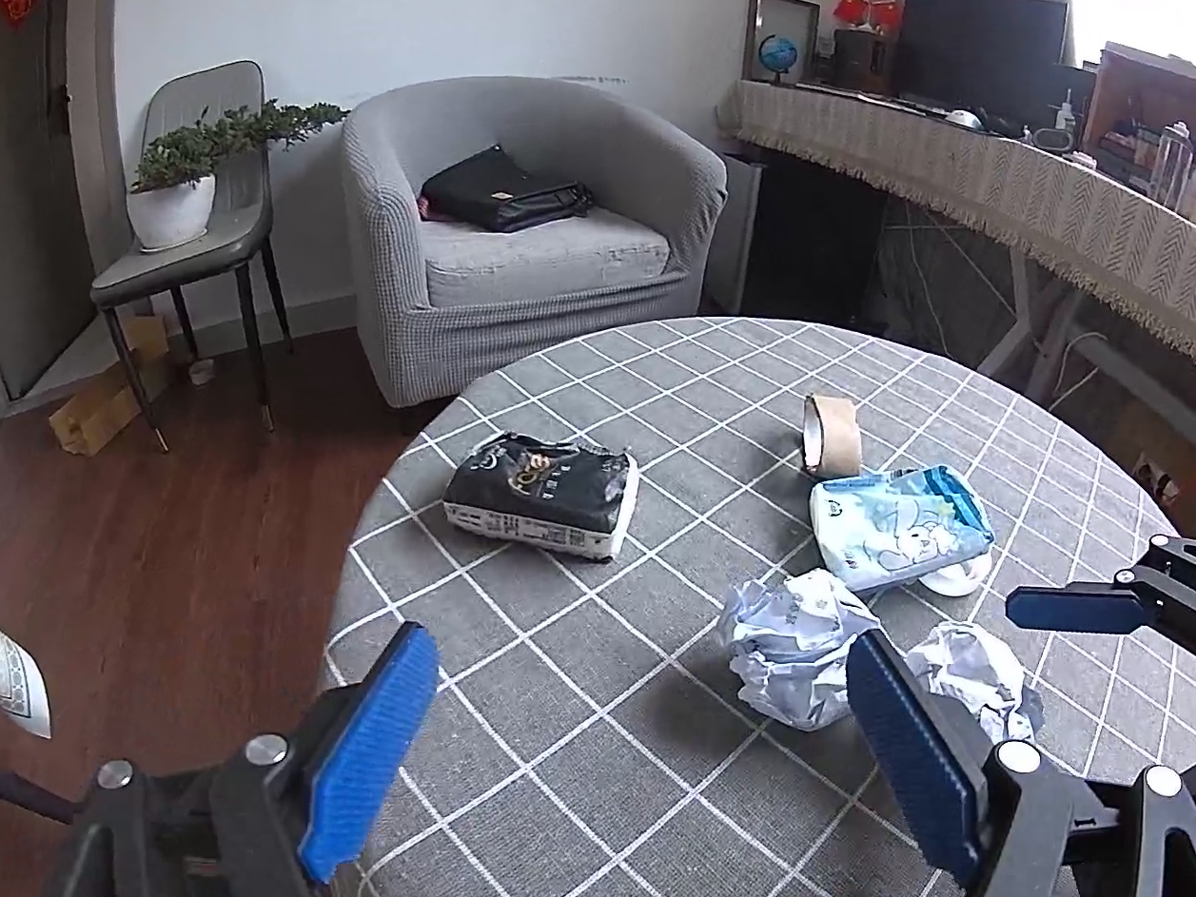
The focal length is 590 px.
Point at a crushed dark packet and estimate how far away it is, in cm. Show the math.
Pixel: (565, 498)
Endpoints: (453, 473), (632, 511)
Apparent span = √((632 − 453)² + (511 − 473)²) = 183 px
True span ≈ 7.5 cm
Depth = focal length × true span ÷ apparent span = 590 × 7.5 ÷ 183 = 24.2 cm
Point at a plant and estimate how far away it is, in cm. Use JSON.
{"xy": [185, 155], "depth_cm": 73.5}
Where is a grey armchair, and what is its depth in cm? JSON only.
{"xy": [454, 301], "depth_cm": 93.4}
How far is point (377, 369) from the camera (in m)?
1.026
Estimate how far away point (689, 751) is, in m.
0.173
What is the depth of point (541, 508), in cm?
22.6
